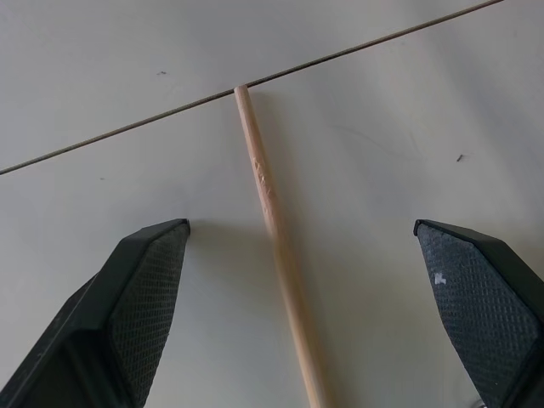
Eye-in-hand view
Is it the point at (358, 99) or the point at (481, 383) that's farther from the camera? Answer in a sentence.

Depth comparison of the point at (358, 99) and the point at (481, 383): the farther is the point at (358, 99).

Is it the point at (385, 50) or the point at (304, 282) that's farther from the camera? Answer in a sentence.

Depth comparison of the point at (385, 50) and the point at (304, 282): the farther is the point at (385, 50).

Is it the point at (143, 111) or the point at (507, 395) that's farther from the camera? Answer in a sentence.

Depth comparison of the point at (143, 111) and the point at (507, 395): the farther is the point at (143, 111).

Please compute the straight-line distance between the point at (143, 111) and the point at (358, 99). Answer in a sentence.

Between the point at (143, 111) and the point at (358, 99), the distance is 7.9 cm.

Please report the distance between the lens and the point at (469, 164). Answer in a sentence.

Looking through the camera, the point at (469, 164) is about 12.6 cm away.

